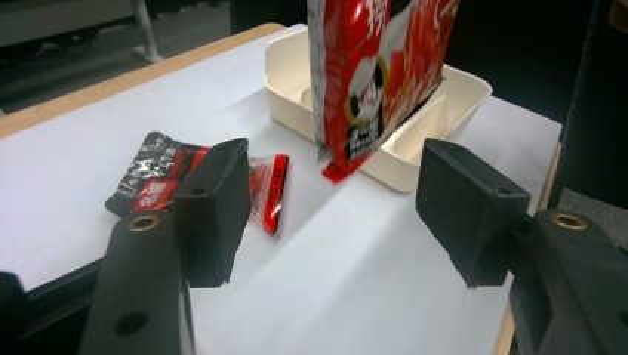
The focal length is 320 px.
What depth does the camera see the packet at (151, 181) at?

~0.31 m

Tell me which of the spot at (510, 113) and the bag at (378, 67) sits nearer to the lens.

The bag at (378, 67)

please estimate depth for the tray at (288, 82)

~0.43 m

